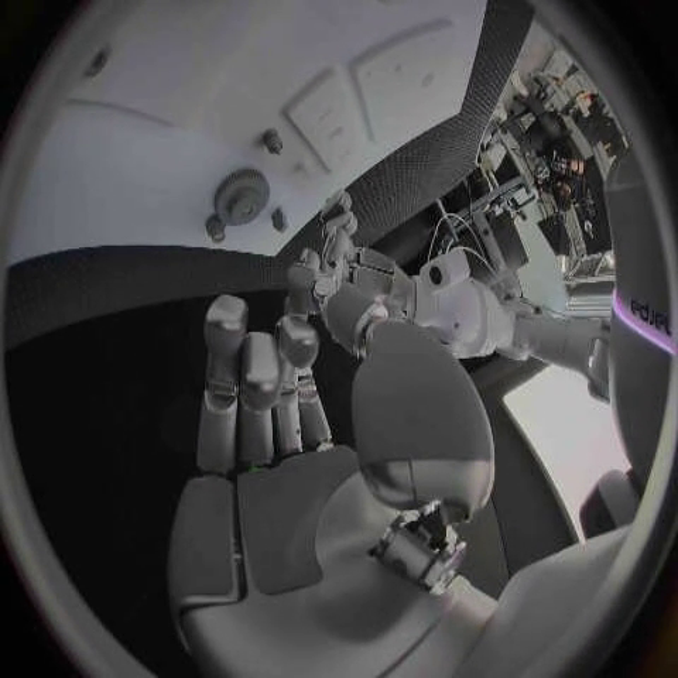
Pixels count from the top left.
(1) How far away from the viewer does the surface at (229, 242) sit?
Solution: 0.229 m
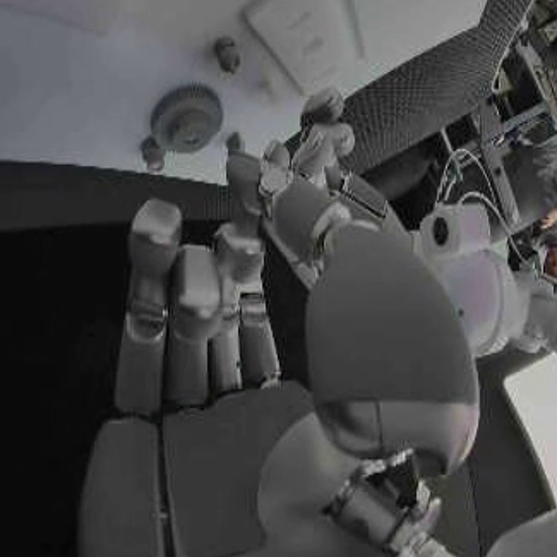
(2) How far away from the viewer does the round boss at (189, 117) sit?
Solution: 0.150 m
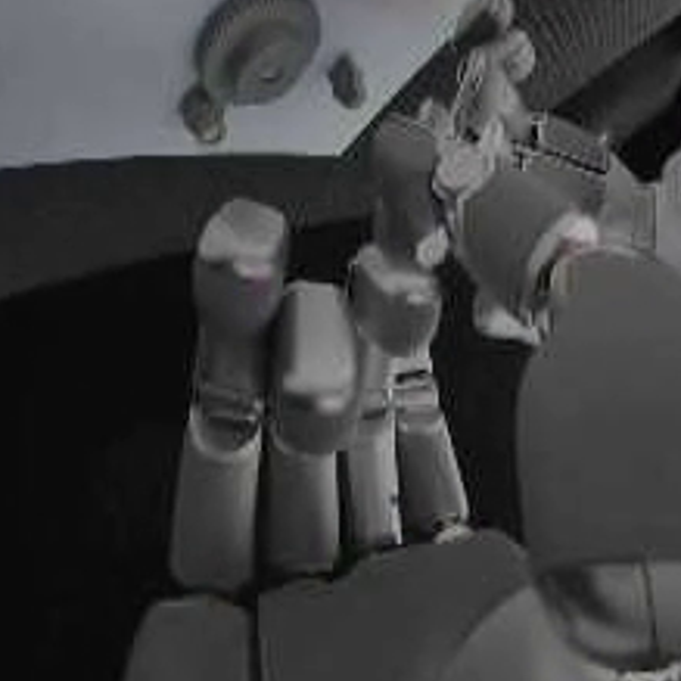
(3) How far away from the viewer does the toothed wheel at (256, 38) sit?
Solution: 0.165 m
